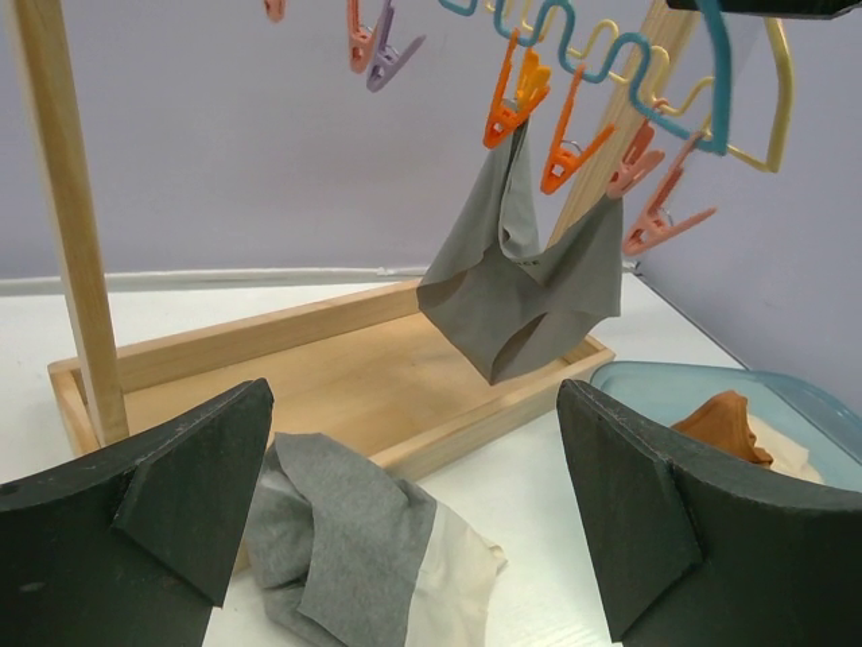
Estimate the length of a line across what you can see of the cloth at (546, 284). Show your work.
True span ~ 16.4 cm
Edge pixels: (462, 212), (594, 325)
Span in the image = sqrt((594 - 462)**2 + (325 - 212)**2) = 174 px
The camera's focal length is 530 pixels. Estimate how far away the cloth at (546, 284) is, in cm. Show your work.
Distance = focal length * true span / span in the image = 530 * 16.4 / 174 = 50.0 cm
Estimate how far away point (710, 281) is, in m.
0.938
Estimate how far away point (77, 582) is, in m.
0.071
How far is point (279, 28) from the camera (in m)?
0.576
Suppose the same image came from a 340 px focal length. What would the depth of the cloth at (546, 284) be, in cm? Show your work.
Distance = focal length * true span / span in the image = 340 * 16.4 / 174 = 32.0 cm
